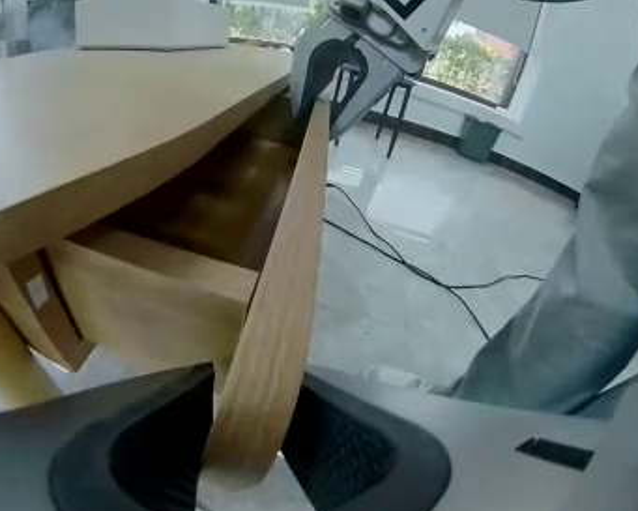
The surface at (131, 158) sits 6.7 cm from the camera.
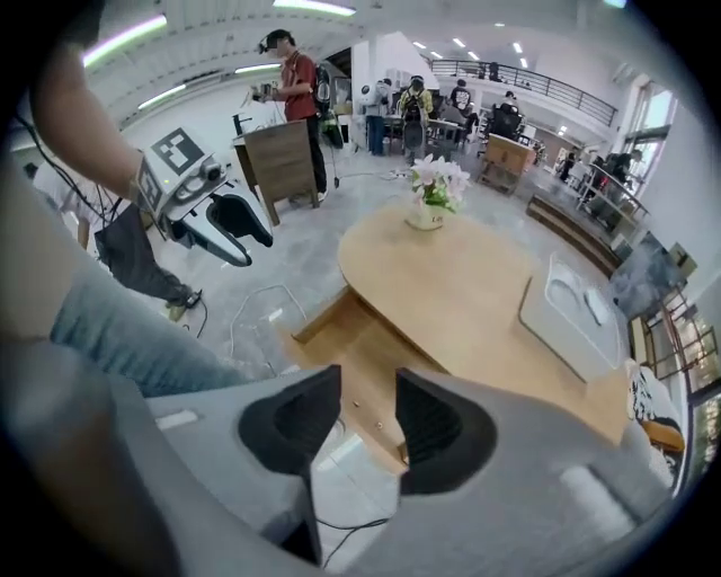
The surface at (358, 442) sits 48.4 cm from the camera.
